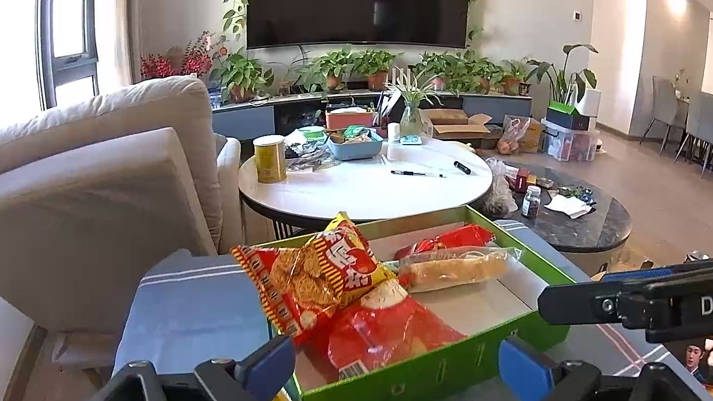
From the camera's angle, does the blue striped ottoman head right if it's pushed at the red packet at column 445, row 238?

Yes.

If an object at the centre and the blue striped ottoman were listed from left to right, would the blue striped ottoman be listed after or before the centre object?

Before.

